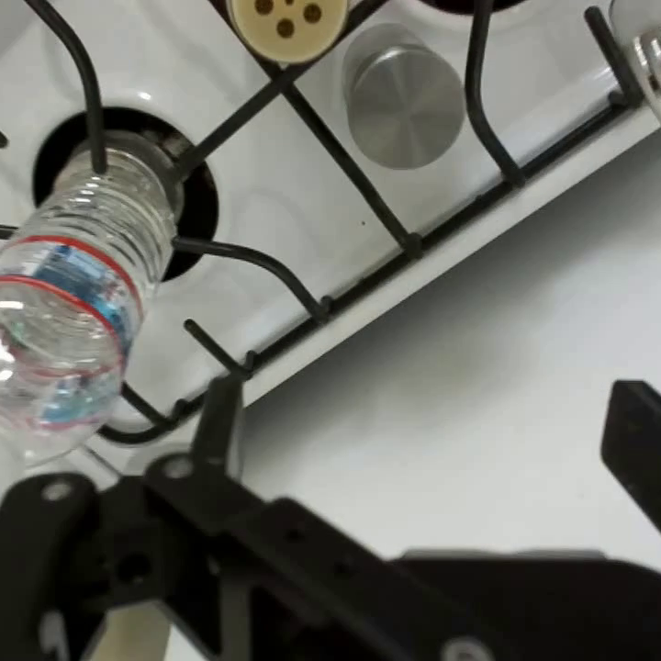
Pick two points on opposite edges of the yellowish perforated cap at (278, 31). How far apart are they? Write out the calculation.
Real size ≈ 3.5 cm
Opposite edges: (237, 31), (341, 31)
Size in pixels = 341 - 237 = 104 px
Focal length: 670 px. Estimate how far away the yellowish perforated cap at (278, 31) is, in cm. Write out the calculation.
Distance = focal length · real size / size in pixels = 670 · 3.5 / 104 = 22.5 cm
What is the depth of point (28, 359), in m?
0.22
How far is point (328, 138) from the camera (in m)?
0.31
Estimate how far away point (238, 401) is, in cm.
14.2
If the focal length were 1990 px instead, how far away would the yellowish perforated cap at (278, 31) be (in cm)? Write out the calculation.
Distance = focal length · real size / size in pixels = 1990 · 3.5 / 104 = 67.0 cm
